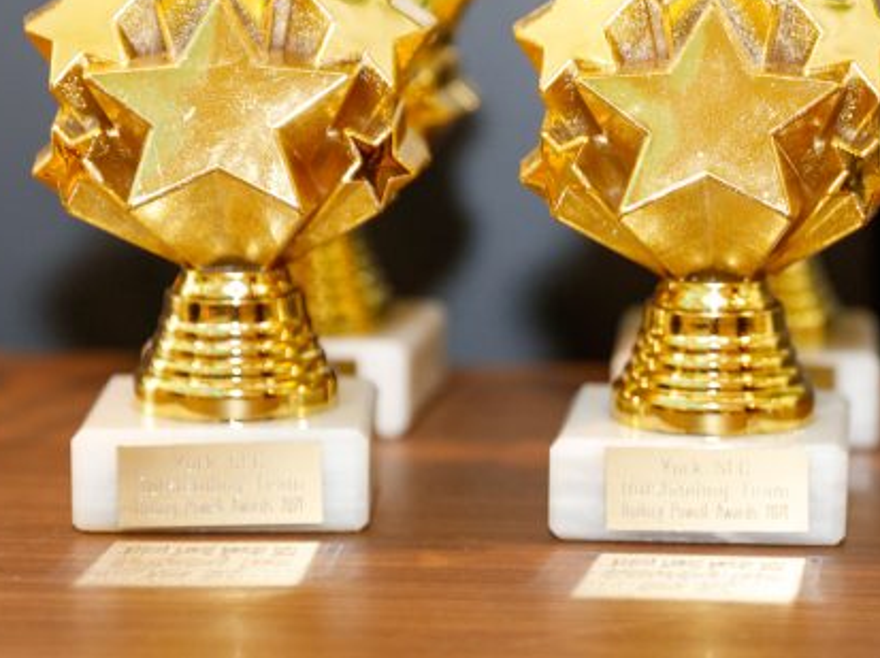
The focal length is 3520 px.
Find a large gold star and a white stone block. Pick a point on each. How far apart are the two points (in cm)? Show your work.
Large gold star: pixel (218, 111), depth ≈ 64.9 cm
White stone block: pixel (697, 480), depth ≈ 65.2 cm
Offset in the image plane ≈ 11.2 cm
Depth offset = 65.2 - 64.9 = 0.3 cm
Total distance = √(offset in the image plane² + depth offset²) = √(11.2² + 0.3²) = 11.2 cm
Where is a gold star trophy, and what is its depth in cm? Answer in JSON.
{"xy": [714, 207], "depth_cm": 64.1}
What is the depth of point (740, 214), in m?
0.642
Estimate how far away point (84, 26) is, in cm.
65.7
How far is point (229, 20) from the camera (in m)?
0.649
